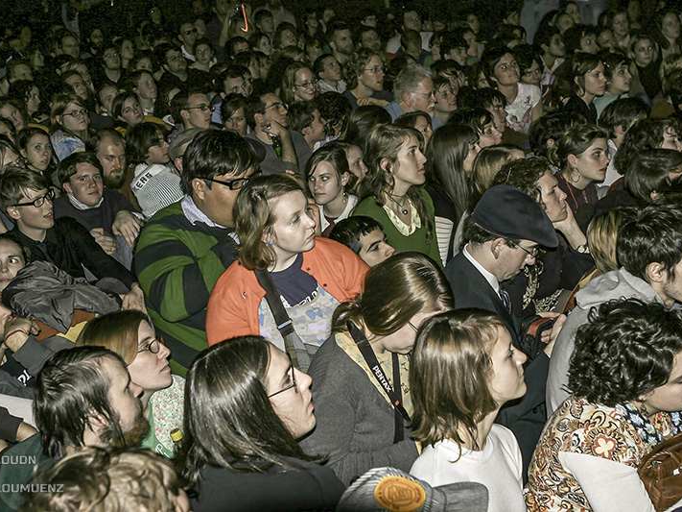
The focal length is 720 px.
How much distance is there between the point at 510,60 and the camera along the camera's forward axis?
23.5 ft

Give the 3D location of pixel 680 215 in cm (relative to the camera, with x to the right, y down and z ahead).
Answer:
(142, -17, 301)

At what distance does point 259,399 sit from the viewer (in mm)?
2037

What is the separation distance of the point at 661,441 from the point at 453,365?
0.74 meters

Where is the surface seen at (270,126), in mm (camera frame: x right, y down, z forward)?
(-578, -1055, 5847)

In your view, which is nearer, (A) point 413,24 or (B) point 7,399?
(B) point 7,399

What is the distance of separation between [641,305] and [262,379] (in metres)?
1.33

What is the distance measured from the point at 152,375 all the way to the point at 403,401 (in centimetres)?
99

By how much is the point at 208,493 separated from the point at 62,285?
220 cm

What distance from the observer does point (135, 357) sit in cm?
280

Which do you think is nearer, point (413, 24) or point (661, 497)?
point (661, 497)

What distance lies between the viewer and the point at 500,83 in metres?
7.21

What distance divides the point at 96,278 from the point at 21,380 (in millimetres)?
1219

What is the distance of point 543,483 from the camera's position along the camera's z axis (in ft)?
7.69

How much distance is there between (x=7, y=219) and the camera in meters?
4.92

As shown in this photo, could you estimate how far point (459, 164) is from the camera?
15.9 ft

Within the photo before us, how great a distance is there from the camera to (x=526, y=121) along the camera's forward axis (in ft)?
23.3

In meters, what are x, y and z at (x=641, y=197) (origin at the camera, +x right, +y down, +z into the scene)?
(1.77, -0.34, 4.23)

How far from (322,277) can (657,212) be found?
1.45 metres

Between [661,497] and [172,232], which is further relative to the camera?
[172,232]

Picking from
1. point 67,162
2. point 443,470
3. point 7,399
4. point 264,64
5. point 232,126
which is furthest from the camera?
point 264,64

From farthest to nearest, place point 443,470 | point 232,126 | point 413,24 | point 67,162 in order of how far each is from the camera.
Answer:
point 413,24 > point 232,126 > point 67,162 > point 443,470

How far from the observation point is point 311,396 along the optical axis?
226cm
